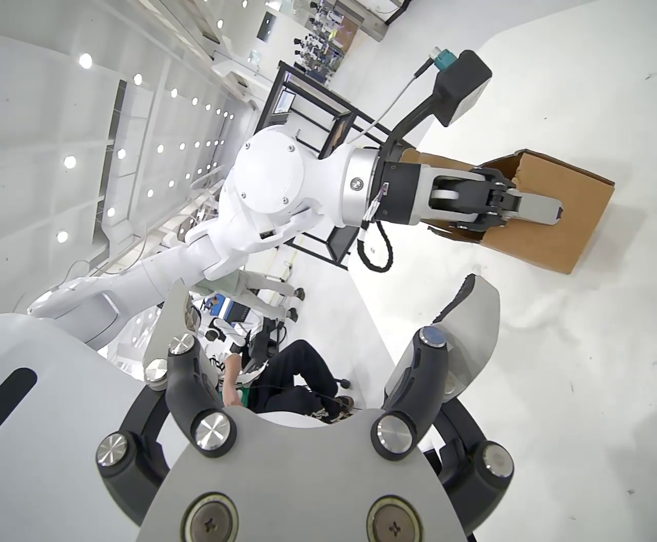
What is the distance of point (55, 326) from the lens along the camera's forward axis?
1.043 feet

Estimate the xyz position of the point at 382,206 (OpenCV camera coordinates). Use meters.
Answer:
(0.058, -0.053, 0.214)

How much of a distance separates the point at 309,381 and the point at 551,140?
1289 mm

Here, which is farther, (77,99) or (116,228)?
(116,228)

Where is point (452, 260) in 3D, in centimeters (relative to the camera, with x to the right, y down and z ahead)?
(21.3, -1.1, 37.8)

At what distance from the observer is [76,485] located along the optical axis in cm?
20.5

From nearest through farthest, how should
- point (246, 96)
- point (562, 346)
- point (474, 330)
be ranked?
point (474, 330) < point (562, 346) < point (246, 96)

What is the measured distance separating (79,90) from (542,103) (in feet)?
15.16

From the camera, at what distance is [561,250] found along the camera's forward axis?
201mm

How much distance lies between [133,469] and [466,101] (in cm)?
29.8

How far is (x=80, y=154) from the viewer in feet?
10.68

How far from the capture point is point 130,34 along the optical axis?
124.63 inches

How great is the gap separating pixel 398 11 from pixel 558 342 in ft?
15.88

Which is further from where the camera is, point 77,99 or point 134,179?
point 134,179

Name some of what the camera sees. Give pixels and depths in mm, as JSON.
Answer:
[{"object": "carton", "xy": [565, 215], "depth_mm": 194}]

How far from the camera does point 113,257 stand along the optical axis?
4.54 metres

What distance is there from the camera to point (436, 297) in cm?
38.3

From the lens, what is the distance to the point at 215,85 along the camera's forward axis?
210.17 inches
